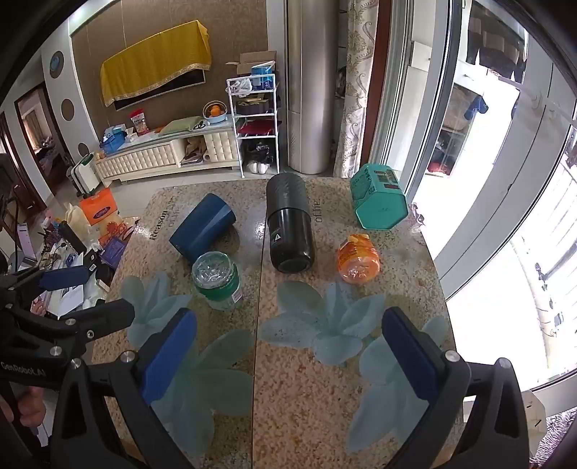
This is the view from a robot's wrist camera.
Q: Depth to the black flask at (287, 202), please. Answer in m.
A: ~0.356 meters
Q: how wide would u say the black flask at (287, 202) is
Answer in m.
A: ~0.069 meters
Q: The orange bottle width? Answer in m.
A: ~0.065 meters
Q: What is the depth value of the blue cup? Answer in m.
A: ~0.363 meters
